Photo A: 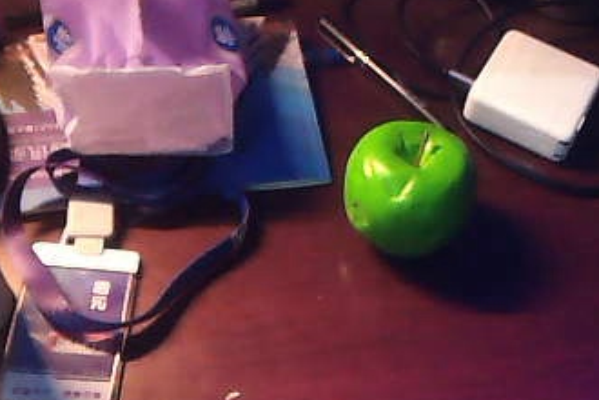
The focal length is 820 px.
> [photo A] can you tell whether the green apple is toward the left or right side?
right
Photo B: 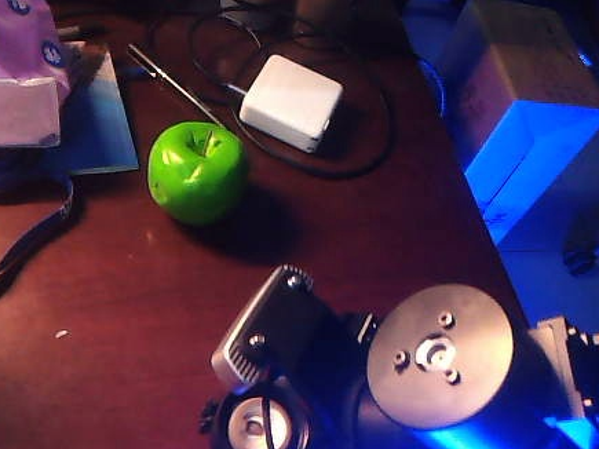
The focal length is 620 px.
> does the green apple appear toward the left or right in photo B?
left
